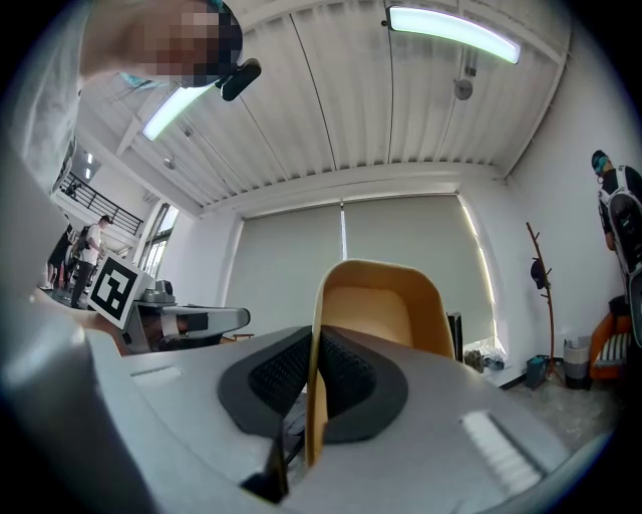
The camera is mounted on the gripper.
Range to the spot at pixel [221, 252]?
1) 214 cm 2) 129 cm
Answer: 1
Would the spot at pixel [346, 164] be more than 500 cm from the camera in this shot?
1) No 2) Yes
Answer: 1
what is distance of the spot at pixel [343, 112] to the camera
1) 654 cm 2) 217 cm 3) 125 cm 4) 377 cm
Answer: 3
what depth is the spot at pixel [305, 176] at
1) 385 cm 2) 211 cm
Answer: 2
For this image, is the spot at pixel [307, 237] less than 270 cm away from the camera?
1) No 2) Yes
Answer: 2
What is the true 3D distance from the spot at pixel [221, 252] to the spot at pixel [336, 210]?
1) 188 cm 2) 356 cm
Answer: 1
Looking at this photo, what's the depth of the spot at pixel [252, 272]?
1) 339 cm 2) 208 cm
Answer: 2
What distance is the spot at pixel [336, 210] from the camera at?
1) 98 cm 2) 213 cm
Answer: 2
